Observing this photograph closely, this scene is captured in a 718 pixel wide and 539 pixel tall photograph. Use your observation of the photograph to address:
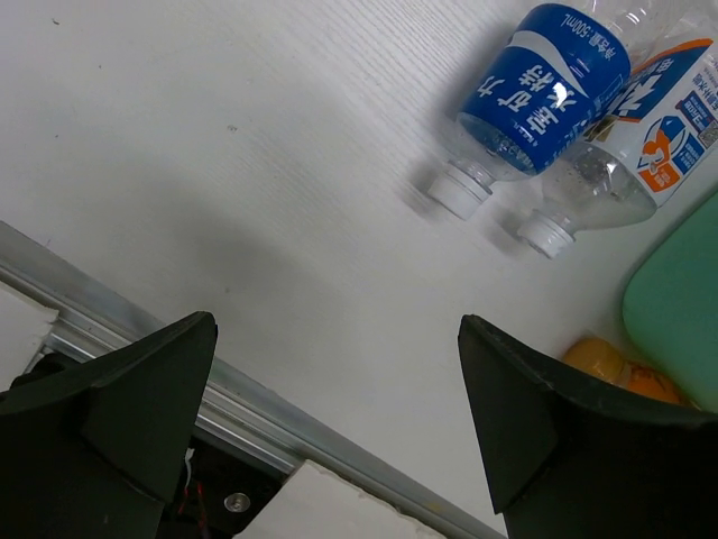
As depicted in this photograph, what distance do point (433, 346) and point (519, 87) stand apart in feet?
0.61

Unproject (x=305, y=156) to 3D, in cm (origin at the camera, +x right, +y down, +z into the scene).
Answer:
(-2.8, -7.3, 27.4)

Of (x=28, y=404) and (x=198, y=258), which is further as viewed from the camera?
(x=198, y=258)

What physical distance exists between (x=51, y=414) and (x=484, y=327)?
4.12 inches

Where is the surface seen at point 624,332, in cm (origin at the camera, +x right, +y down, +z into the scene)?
(21.6, 4.7, 34.4)

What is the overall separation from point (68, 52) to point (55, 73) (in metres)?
0.01

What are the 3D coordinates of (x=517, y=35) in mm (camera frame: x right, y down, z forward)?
(88, -125, 229)

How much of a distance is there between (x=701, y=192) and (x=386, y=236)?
0.754ft

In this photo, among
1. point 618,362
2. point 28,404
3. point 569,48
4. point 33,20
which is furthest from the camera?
point 618,362

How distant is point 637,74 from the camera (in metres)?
0.24

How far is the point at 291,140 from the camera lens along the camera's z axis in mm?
270

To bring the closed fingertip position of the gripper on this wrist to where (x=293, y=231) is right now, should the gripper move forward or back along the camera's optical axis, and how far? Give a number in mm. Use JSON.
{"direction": "forward", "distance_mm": 139}

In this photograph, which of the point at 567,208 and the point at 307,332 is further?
the point at 307,332

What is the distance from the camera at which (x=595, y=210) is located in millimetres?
249

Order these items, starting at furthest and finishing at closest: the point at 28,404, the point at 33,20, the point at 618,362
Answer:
the point at 618,362 > the point at 33,20 > the point at 28,404

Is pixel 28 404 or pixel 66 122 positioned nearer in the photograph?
pixel 28 404

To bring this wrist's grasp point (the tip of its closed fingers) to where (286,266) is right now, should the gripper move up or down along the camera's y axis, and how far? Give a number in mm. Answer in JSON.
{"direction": "up", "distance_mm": 21}

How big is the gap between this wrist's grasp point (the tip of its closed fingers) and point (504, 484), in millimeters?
70

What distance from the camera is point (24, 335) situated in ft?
0.92

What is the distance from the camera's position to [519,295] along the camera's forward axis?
0.32m

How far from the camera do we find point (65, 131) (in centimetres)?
25.4

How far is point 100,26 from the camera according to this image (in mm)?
239

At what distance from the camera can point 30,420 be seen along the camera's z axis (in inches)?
2.62

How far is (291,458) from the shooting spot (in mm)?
353

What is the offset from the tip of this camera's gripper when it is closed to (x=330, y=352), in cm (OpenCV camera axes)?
(-0.9, 4.0, 17.2)

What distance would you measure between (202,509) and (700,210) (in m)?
0.44

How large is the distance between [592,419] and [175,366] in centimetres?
9.9
